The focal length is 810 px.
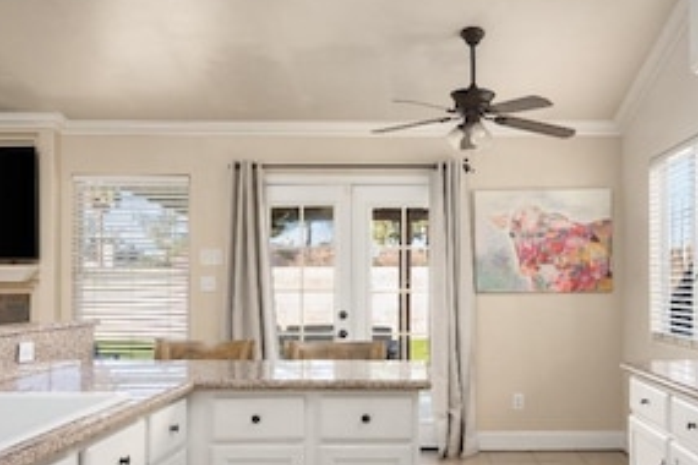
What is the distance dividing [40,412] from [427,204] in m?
3.82

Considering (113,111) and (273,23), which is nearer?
(273,23)

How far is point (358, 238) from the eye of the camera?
19.6 feet

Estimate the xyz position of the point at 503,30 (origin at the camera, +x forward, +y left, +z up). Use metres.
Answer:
(4.79, -0.91, 1.17)

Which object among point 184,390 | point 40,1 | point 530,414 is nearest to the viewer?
point 184,390

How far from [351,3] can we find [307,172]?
1.67 m

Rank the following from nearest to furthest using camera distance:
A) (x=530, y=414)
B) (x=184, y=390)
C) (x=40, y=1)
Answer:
(x=184, y=390) < (x=40, y=1) < (x=530, y=414)

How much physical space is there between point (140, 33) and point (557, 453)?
3.92m

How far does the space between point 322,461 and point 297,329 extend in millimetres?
3062

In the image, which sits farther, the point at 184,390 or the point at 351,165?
the point at 351,165

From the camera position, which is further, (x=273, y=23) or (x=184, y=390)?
(x=273, y=23)

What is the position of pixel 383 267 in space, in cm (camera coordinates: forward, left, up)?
(596, -26, -27)

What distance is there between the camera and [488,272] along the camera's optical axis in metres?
5.88

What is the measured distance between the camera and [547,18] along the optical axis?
15.3 ft

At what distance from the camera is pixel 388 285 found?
5.95 metres

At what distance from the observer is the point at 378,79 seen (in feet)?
17.6

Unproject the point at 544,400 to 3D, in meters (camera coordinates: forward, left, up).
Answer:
(5.82, -1.44, -1.23)

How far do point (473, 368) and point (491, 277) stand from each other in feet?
2.20

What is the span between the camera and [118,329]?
6.08 m

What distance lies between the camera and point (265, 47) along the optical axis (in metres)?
5.06

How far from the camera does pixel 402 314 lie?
19.5 feet

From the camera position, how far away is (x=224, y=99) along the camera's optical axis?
18.7 feet

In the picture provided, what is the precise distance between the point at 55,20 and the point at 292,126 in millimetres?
1753
